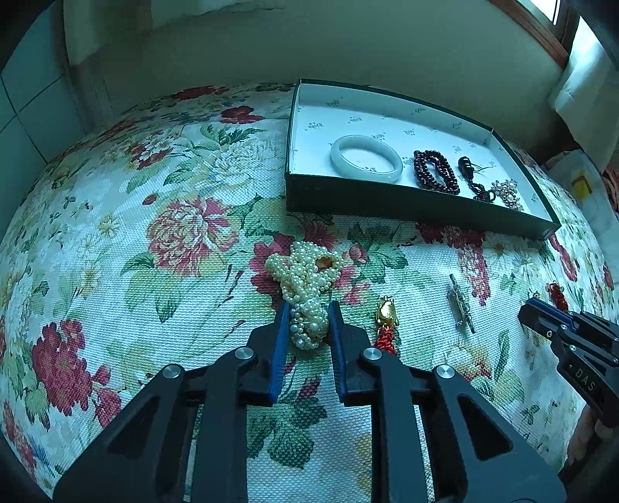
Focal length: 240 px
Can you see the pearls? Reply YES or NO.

YES

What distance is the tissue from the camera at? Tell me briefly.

I can't see the tissue here.

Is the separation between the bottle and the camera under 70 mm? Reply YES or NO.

I'd need a view that shows the bottle, and this one doesn't.

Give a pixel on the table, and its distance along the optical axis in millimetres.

(116, 271), 131 mm

